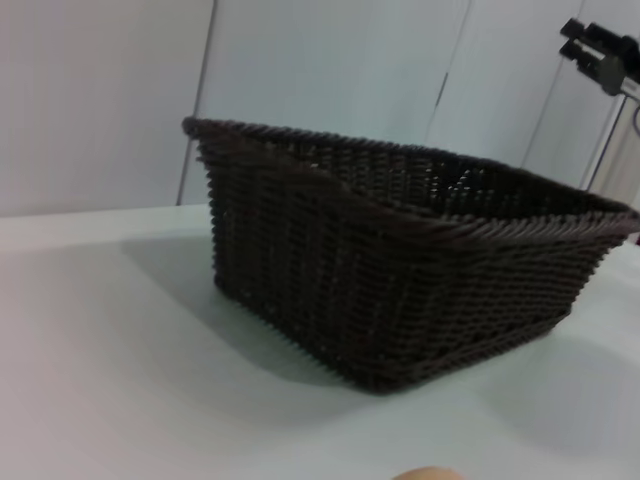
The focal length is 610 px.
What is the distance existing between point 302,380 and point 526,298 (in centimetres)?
22.0

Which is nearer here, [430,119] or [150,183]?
[150,183]

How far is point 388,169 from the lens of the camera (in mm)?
684

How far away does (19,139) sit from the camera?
1.818 feet

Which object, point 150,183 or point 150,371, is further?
point 150,183

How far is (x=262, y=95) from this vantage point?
0.717 meters

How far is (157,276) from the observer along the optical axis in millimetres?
540

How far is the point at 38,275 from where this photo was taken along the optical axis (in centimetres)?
48.6

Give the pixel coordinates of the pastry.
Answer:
(431, 472)

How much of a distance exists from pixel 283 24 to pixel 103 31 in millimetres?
211

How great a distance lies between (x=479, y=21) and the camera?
0.926 metres

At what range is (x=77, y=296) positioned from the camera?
472 millimetres

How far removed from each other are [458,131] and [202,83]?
506 mm

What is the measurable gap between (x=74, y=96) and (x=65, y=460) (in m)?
0.370

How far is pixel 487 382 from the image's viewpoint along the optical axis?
0.519 metres

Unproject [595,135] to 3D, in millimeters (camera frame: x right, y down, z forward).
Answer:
(639, -243, 1394)

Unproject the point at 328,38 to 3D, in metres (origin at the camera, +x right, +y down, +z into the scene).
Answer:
(0.019, -0.250, 0.748)

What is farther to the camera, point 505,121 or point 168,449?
point 505,121
